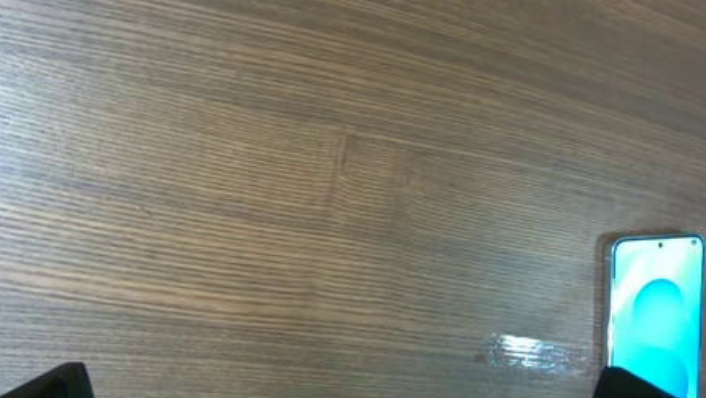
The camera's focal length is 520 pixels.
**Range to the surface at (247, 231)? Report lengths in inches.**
I'd estimate 9.7 inches.

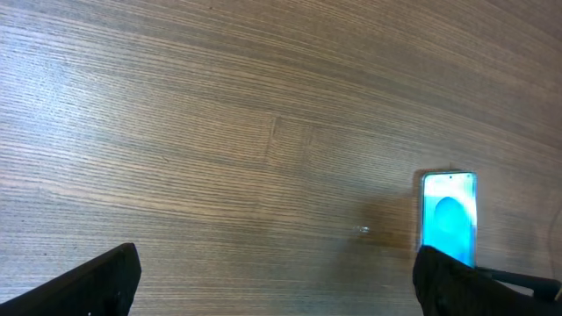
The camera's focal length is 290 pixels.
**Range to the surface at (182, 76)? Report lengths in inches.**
I'd estimate 9.2 inches.

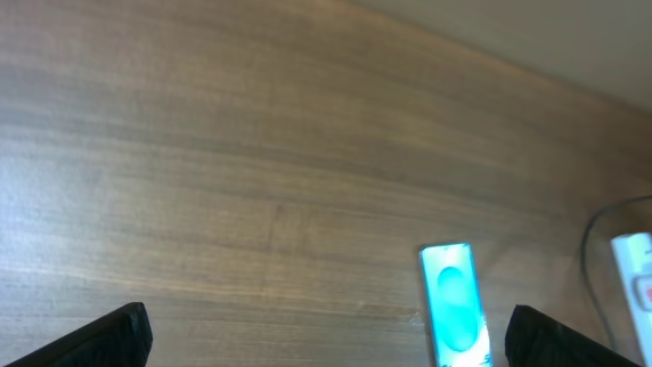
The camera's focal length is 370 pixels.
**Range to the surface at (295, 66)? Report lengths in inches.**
I'd estimate 17.1 inches.

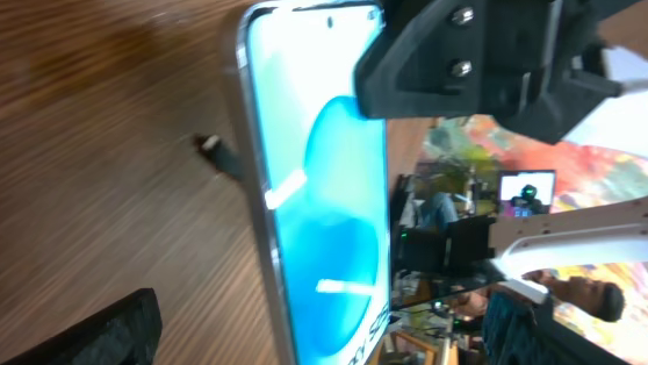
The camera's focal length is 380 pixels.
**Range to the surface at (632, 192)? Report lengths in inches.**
I'd estimate 88.0 inches.

